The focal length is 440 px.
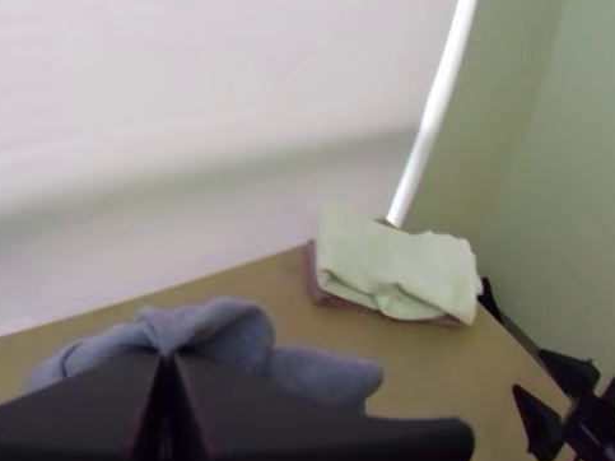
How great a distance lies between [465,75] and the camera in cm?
105.8

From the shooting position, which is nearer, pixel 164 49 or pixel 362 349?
pixel 164 49

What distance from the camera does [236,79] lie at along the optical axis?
2.013 feet

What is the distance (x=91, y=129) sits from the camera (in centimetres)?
49.0

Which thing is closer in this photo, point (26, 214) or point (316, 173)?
point (26, 214)

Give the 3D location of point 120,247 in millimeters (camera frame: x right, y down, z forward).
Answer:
(-288, 27, 636)

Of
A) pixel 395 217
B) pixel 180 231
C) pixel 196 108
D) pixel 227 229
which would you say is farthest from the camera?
pixel 395 217

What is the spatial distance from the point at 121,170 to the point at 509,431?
2.340 ft

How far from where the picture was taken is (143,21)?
45.8 cm

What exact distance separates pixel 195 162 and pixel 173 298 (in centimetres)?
20.9

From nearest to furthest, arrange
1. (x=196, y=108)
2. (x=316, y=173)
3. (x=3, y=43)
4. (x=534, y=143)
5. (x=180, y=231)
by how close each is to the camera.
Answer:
(x=3, y=43) → (x=196, y=108) → (x=180, y=231) → (x=316, y=173) → (x=534, y=143)

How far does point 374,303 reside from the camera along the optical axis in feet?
2.300

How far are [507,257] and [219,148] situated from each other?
1.758 meters

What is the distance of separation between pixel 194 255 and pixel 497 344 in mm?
589

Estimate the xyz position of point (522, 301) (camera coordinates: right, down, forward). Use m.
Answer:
(1.106, 0.327, 1.998)

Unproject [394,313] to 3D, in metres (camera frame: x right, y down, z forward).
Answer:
(0.147, 0.132, 0.706)

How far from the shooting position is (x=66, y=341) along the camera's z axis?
50.0 centimetres

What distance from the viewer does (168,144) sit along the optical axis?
1.949ft

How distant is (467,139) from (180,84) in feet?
3.258

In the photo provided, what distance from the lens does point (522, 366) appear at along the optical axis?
2.361 feet

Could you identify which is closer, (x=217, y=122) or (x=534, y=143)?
(x=217, y=122)

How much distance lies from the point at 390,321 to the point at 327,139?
0.365 metres

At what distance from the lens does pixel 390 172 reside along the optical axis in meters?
1.135
